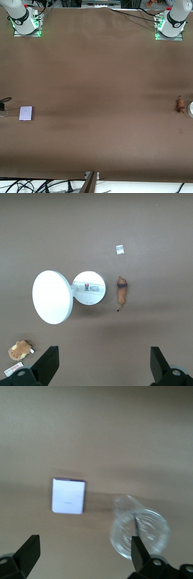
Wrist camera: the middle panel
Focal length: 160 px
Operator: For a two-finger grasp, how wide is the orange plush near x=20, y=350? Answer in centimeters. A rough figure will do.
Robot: My estimate is 8 cm.
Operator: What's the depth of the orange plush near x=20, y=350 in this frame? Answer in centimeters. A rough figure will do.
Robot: It's 58 cm away.
